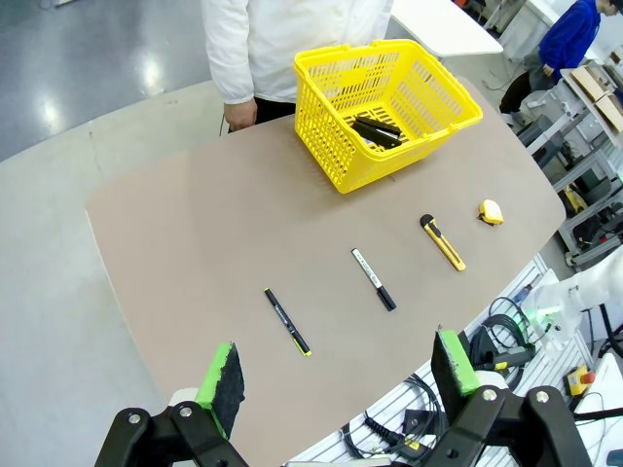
**Let me know whether the spot at pixel (44,198) is farther from the camera than 100 centimeters. (Y/N)**
Y

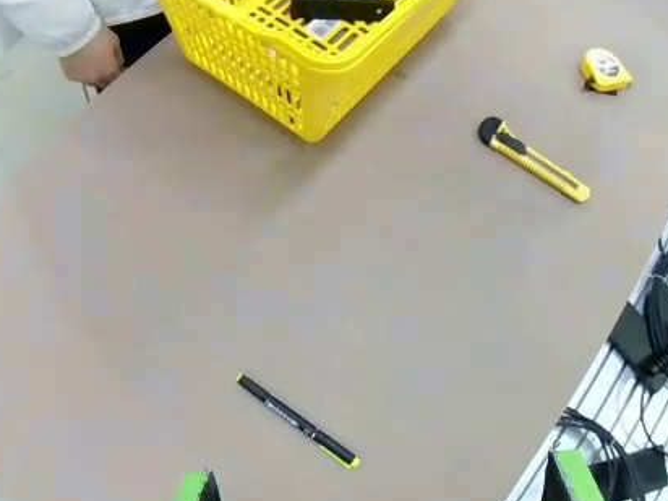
**Let me know whether the slim marker at pixel (299,422) is farther from the camera than 80 centimeters. (Y/N)**
N

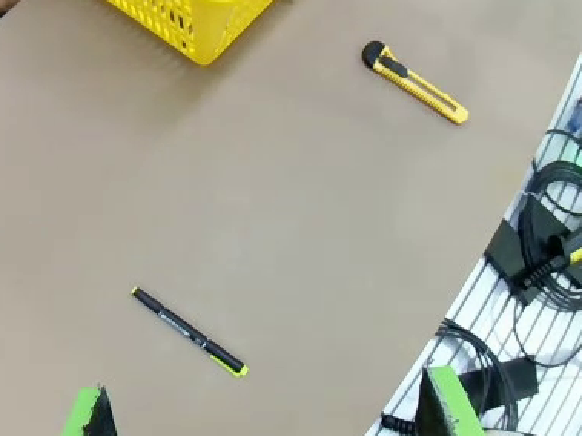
**Let me know whether the spot at pixel (449,172) is farther from the camera than 140 centimeters. (Y/N)**
N

